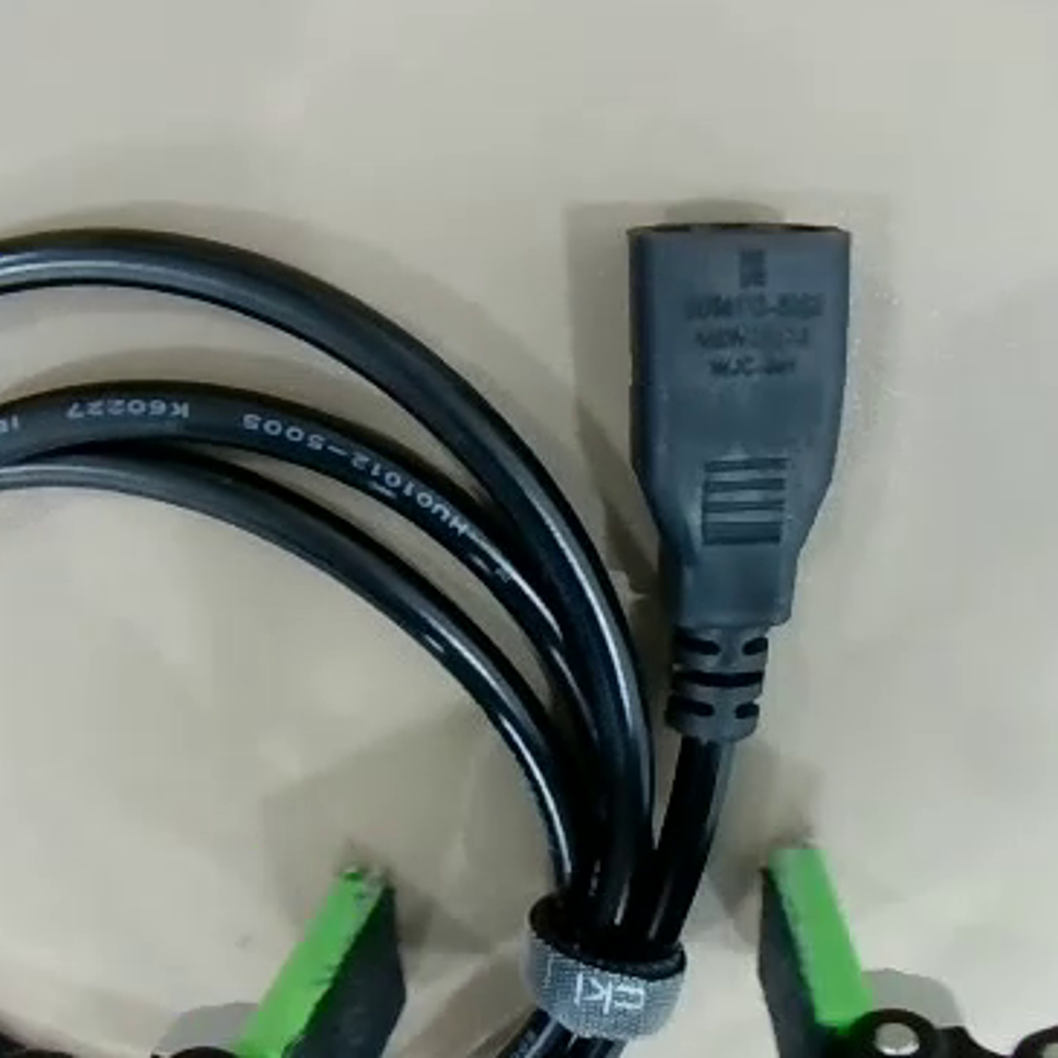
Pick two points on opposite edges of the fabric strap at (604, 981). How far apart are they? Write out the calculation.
Actual size ≈ 2.1 cm
Endpoints: (529, 954), (673, 1007)
Size in the image = sqrt((673 - 529)^2 + (1007 - 954)^2) = 153 px
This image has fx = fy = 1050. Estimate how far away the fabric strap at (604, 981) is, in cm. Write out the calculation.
Depth = focal length * actual size / size in the image = 1050 * 2.1 / 153 = 14.4 cm
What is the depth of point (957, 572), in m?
0.14
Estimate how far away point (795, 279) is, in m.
0.10
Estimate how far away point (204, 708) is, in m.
0.13
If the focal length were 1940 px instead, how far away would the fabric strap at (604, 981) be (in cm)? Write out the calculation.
Depth = focal length * actual size / size in the image = 1940 * 2.1 / 153 = 26.6 cm
